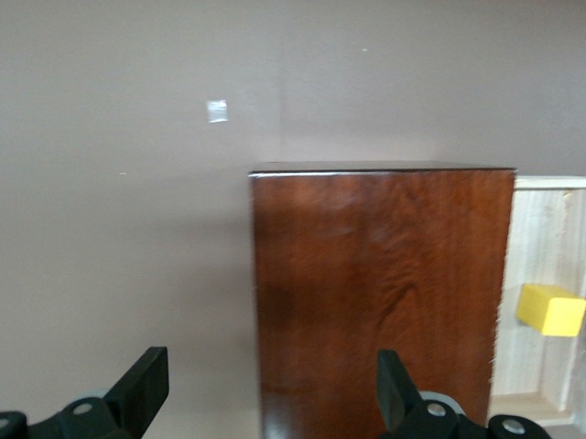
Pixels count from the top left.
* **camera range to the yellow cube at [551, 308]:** 42.5 cm.
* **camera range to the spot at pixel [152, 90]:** 49.5 cm.
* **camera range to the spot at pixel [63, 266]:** 53.6 cm.
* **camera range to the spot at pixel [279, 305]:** 35.1 cm.
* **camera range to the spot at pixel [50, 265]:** 53.5 cm.
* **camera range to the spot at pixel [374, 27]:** 49.8 cm.
